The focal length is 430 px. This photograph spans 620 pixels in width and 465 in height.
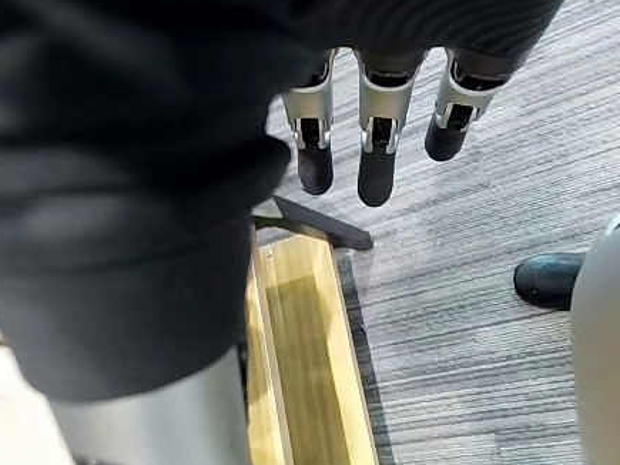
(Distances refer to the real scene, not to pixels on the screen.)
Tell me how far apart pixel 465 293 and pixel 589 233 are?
6.54 inches

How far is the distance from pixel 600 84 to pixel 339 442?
542 mm

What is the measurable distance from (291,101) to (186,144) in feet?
0.278

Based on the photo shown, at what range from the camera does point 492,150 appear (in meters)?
0.560

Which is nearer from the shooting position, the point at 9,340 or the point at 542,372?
the point at 9,340

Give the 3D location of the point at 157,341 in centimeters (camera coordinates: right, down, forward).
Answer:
(-2.0, 1.4, 5.9)

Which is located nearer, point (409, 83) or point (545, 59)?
point (409, 83)

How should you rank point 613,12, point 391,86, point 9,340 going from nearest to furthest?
point 9,340 → point 391,86 → point 613,12

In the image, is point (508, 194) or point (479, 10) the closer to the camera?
point (479, 10)

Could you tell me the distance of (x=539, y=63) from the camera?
0.542 metres

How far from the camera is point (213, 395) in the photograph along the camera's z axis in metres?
0.066

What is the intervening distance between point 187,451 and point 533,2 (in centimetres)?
8.9

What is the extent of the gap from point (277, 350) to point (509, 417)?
29.9 cm

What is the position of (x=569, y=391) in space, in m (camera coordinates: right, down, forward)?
(0.305, 0.187, 0.492)

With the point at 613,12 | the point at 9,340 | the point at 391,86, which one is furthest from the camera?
the point at 613,12

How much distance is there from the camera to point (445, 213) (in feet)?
1.916

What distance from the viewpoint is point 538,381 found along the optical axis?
508 millimetres

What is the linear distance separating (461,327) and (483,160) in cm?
22.6

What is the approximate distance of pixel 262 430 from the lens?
0.371 m

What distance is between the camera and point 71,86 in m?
0.042

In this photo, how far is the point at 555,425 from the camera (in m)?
0.495

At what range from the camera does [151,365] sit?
0.060m

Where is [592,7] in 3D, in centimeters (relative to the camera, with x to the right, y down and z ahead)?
(36.5, -29.1, 51.7)
